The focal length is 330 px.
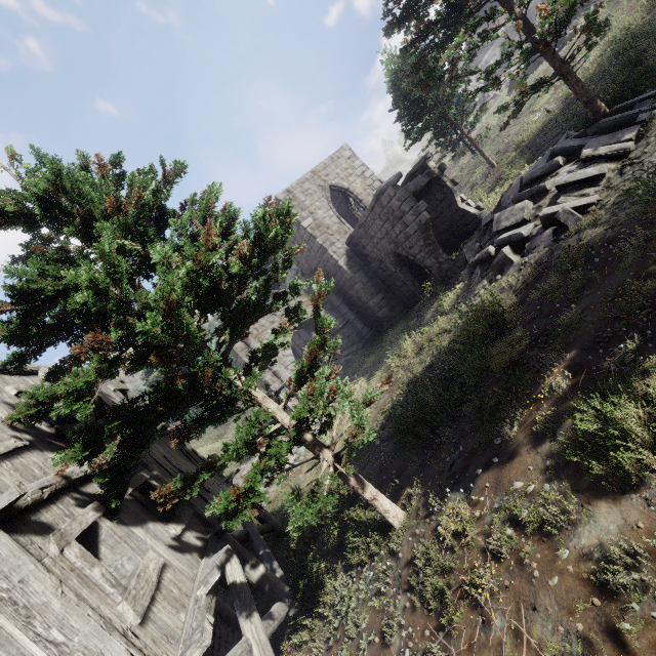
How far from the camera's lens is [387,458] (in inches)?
361

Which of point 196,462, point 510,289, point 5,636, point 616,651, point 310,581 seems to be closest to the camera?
point 616,651

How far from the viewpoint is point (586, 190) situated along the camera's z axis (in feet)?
28.0

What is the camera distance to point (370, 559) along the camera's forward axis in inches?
276

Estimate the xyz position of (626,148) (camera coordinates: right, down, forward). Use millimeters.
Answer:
(7537, -4537, 8273)

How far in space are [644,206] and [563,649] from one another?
23.9 feet

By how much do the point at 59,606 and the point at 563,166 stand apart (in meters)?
14.1

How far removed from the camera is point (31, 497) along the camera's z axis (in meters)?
4.00

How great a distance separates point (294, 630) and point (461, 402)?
6691mm

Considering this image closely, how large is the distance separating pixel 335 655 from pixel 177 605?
3523 mm

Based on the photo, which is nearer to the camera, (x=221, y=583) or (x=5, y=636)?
(x=5, y=636)

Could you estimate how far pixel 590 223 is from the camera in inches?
295

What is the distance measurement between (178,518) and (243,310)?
4.39 meters

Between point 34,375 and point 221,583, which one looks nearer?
point 34,375

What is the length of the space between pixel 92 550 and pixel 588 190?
1273cm

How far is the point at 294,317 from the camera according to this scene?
27.6ft

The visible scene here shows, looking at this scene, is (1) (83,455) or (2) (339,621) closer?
(1) (83,455)

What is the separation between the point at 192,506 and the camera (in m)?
7.70

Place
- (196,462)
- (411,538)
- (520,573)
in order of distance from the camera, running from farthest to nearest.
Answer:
1. (196,462)
2. (411,538)
3. (520,573)

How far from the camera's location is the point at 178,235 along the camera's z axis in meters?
4.79

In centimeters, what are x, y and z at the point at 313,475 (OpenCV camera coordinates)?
(-61, 603, 1344)

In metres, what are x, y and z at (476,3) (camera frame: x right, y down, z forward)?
(4.92, -10.78, 10.90)

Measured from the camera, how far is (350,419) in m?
6.61
